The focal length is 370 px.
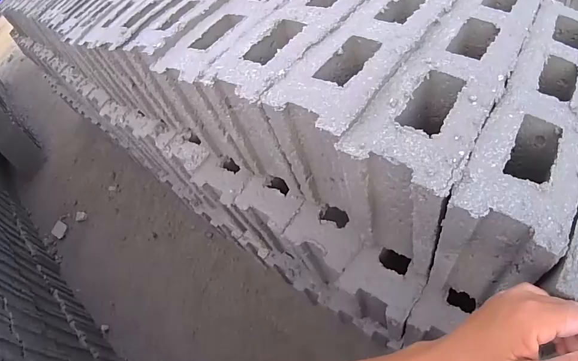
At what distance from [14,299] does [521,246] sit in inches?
55.97

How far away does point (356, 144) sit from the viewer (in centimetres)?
29.1

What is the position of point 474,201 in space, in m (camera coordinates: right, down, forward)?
(0.133, 0.014, 0.241)

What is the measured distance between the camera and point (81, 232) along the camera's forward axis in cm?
184.7

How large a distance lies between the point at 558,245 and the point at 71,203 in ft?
7.792

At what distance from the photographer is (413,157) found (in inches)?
10.60

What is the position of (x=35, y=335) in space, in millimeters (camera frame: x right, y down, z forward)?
(-867, 484, 931)

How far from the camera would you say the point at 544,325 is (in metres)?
0.148

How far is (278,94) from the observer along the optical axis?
339 millimetres

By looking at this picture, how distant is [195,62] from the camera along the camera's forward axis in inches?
16.10

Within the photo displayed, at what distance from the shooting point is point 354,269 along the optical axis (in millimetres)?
434

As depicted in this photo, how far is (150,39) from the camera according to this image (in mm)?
463

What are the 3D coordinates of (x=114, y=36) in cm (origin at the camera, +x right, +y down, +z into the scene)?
(-28.6, -23.3, 51.5)

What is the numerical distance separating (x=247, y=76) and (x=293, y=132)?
2.93 inches

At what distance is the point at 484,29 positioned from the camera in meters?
0.356

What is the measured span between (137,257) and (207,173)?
4.156 feet

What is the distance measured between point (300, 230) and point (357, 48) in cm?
24.1
